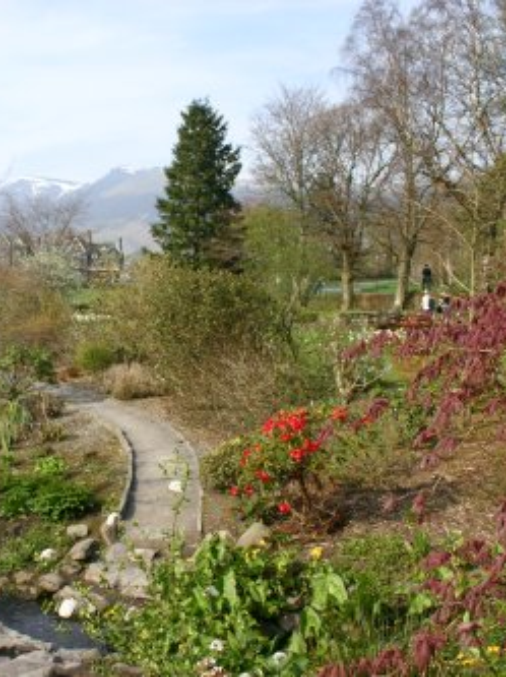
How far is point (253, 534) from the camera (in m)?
7.664
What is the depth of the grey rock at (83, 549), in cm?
841.4
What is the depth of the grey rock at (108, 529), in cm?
857.0
